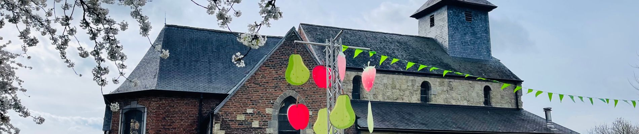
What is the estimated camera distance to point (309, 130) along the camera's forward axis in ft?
55.0

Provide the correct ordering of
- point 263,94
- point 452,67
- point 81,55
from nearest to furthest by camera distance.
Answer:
point 81,55
point 263,94
point 452,67

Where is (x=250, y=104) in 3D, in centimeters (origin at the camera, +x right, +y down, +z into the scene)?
(-204, 110, 1672)

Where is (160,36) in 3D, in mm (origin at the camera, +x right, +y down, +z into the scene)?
(-6112, -1181, 21594)

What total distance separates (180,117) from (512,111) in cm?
1382

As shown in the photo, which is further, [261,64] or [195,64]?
[195,64]

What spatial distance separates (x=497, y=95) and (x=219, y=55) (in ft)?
38.8

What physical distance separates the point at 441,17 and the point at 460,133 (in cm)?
847

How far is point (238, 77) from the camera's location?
66.1ft

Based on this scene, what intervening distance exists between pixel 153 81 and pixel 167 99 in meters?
0.89

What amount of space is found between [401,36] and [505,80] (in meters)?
4.97

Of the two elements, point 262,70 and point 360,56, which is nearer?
point 262,70

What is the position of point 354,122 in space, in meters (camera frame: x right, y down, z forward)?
(1.11, 1.73, 17.53)

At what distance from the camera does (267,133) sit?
54.5 ft

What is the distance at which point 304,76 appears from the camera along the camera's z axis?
12.5 metres

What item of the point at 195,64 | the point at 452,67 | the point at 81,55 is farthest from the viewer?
the point at 452,67

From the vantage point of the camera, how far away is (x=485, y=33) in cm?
2670

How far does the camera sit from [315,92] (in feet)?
56.9

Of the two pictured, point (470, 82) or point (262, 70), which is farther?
point (470, 82)

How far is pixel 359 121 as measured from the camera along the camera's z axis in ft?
58.9

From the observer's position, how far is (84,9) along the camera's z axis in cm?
708

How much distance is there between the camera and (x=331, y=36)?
23469 millimetres

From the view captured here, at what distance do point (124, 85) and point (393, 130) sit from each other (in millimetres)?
9227
